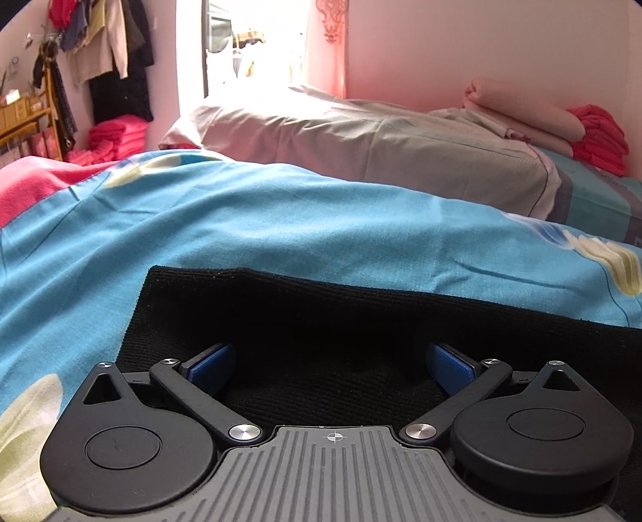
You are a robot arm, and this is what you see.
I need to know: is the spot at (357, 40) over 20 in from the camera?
yep

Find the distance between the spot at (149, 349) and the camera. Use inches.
5.0 in

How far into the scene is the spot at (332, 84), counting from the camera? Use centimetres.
118.0 cm

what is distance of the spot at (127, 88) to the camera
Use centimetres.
121.8 cm

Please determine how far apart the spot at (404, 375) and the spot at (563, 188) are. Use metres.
0.755 m

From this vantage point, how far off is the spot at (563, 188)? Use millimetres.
569 mm

